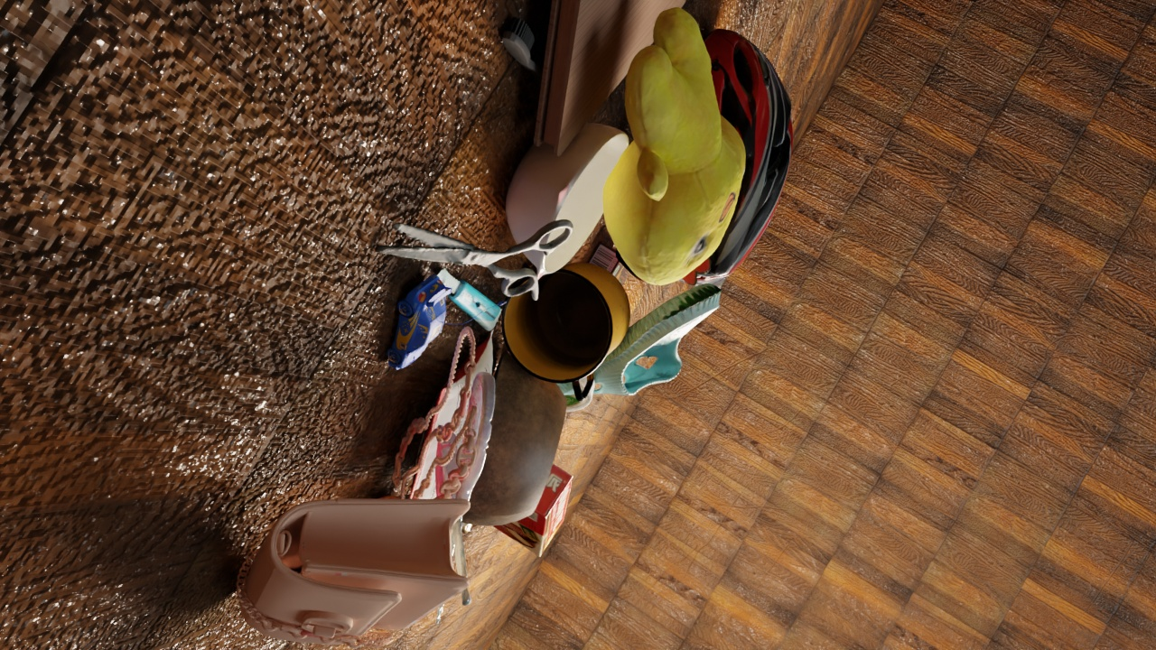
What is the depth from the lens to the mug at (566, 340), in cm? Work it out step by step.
Opposite edges: (599, 267), (530, 375)
True size across the line of sight ≈ 11.8 cm
Size in the image = √((599 - 530)² + (375 - 267)²) = 128 px
Focal length ≈ 830 px
Distance from the camera = focal length × true size / size in the image = 830 × 11.8 / 128 = 76.5 cm
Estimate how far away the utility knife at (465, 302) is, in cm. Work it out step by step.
Opposite edges: (437, 275), (497, 321)
True size across the line of sight ≈ 5.6 cm
Size in the image = √((497 - 437)² + (321 - 275)²) = 76 px
Distance from the camera = focal length × true size / size in the image = 830 × 5.6 / 76 = 61.2 cm
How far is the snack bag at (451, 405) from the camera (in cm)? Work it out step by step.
Opposite edges: (487, 339), (441, 498)
True size across the line of sight ≈ 13.9 cm
Size in the image = √((487 - 441)² + (498 - 339)²) = 166 px
Distance from the camera = focal length × true size / size in the image = 830 × 13.9 / 166 = 69.5 cm
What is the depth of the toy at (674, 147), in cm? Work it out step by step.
Opposite edges: (697, 22), (644, 282)
True size across the line of sight ≈ 18.0 cm
Size in the image = √((697 - 644)² + (282 - 22)²) = 265 px
Distance from the camera = focal length × true size / size in the image = 830 × 18.0 / 265 = 56.4 cm
